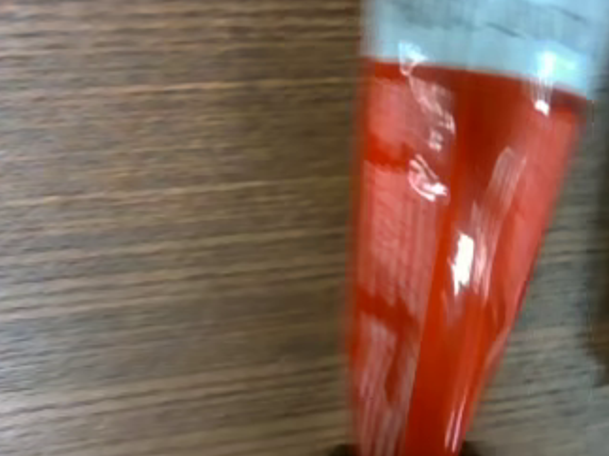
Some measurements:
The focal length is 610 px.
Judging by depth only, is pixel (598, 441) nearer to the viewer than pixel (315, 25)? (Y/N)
N
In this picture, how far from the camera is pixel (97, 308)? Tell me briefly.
Along the camera's viewing axis, pixel (97, 308) is 0.103 m out.
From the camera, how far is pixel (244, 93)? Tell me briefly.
By my estimate, pixel (244, 93) is 0.092 m from the camera.
